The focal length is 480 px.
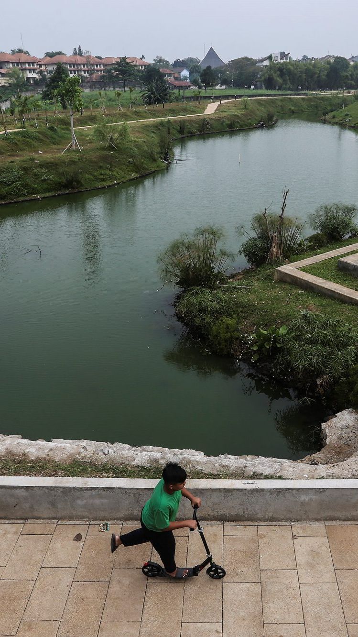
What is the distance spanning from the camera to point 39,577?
429 cm

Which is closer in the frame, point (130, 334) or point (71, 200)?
point (130, 334)

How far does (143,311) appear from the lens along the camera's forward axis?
14.2 meters

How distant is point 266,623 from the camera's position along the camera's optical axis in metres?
3.83

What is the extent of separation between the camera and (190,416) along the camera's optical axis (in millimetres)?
9859

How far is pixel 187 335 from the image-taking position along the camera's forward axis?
41.7ft

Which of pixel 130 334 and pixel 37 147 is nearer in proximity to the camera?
pixel 130 334

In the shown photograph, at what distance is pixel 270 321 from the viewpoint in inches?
449

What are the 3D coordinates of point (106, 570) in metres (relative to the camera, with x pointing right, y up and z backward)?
(-0.65, -2.27, -4.33)

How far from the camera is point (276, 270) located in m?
13.6

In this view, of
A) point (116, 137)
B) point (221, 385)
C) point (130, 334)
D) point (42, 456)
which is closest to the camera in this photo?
point (42, 456)

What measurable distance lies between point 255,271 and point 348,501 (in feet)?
36.9

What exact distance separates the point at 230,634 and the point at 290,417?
626cm

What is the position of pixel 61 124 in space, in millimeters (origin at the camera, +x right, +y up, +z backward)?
(-10322, 17056, -42188)

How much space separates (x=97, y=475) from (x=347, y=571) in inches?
118

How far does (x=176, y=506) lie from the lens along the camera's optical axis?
3.99m

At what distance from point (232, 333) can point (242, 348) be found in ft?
1.50

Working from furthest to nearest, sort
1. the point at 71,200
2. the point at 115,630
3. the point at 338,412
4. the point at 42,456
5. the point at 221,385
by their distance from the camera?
the point at 71,200
the point at 221,385
the point at 338,412
the point at 42,456
the point at 115,630

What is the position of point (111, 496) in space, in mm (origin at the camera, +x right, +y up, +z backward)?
(-655, -1729, -4668)

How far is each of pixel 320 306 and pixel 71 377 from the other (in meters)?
6.19

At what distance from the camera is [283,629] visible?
12.4ft

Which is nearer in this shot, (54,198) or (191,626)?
(191,626)

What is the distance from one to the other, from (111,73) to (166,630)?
288 ft
